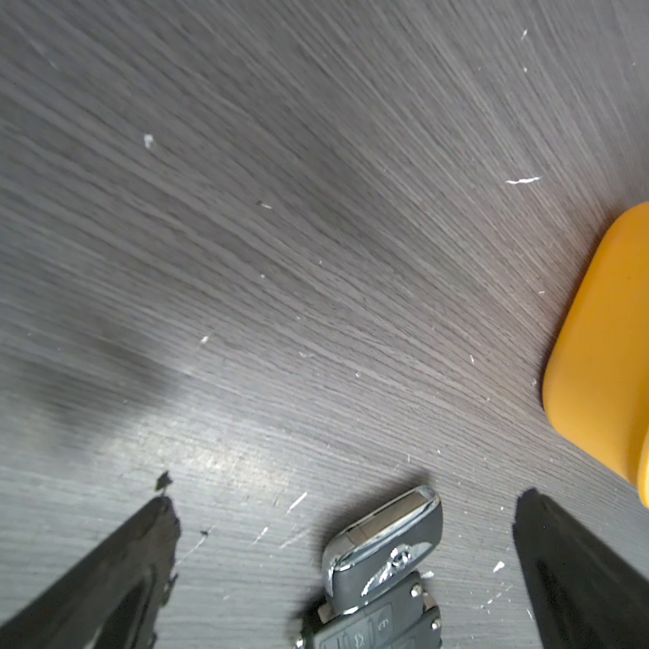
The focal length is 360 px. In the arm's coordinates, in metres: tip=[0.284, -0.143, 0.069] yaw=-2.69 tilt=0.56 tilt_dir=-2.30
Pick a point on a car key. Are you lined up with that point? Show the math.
Car key: at (371, 555)
Where the gripper would land: (272, 419)
Error right in the image ≈ 0.037 m
Error up in the image ≈ -0.066 m
Image right, in the arm's axes = (cos(yaw), sin(yaw)) = (cos(-2.69), sin(-2.69)) = (-0.900, -0.436)
Image up, in the arm's axes = (-sin(yaw), cos(yaw)) = (0.436, -0.900)
Move = error right * image right + error up * image up = 0.037 * (-0.900, -0.436) + (-0.066) * (0.436, -0.900) = (-0.062, 0.043) m
New position = tip + move = (0.284, -0.143) + (-0.062, 0.043) = (0.222, -0.100) m
Distance to move = sqrt((-0.062)^2 + 0.043^2) = 0.075 m
Lined up (within 0.02 m)? 0.075 >= 0.02, so no
